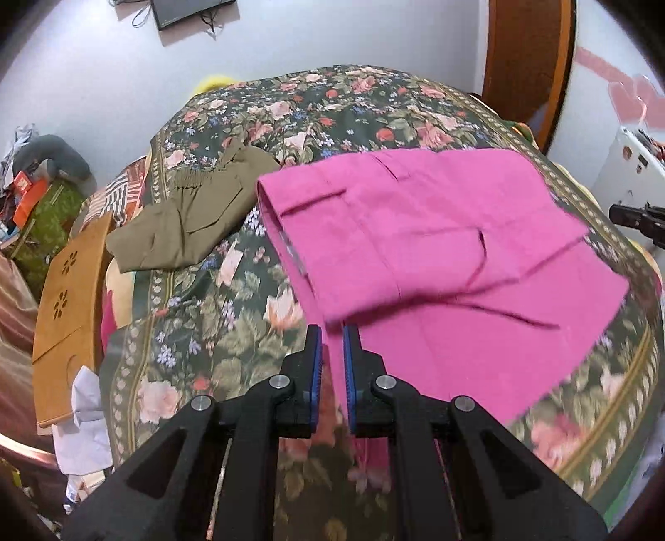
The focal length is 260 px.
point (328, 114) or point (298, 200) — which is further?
point (328, 114)

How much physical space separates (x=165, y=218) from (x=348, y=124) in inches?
13.11

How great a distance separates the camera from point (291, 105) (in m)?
0.485

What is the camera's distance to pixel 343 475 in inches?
3.72

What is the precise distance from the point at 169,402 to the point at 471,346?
266 mm

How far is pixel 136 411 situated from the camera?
166 millimetres

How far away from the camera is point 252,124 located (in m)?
0.465

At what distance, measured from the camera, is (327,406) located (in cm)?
11.9

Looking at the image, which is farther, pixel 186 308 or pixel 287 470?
pixel 186 308

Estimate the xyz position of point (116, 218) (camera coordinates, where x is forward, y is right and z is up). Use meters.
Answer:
(0.541, -0.642, 0.144)

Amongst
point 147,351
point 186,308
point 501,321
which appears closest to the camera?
point 501,321

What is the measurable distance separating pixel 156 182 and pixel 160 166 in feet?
0.180

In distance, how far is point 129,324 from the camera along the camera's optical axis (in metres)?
0.234

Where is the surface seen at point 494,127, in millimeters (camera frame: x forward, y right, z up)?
(350, 296, 257)

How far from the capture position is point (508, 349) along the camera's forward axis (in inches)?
4.69

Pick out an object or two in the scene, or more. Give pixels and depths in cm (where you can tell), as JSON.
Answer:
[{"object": "dark screen", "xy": [187, 10]}, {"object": "pink pants", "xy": [437, 232], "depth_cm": 16.1}, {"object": "wooden board", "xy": [67, 308]}, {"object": "floral bedspread", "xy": [233, 325], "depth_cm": 17.6}, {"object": "olive garment", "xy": [187, 220], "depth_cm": 37.0}]

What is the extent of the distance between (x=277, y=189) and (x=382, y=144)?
8.41 inches

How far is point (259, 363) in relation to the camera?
0.497 feet
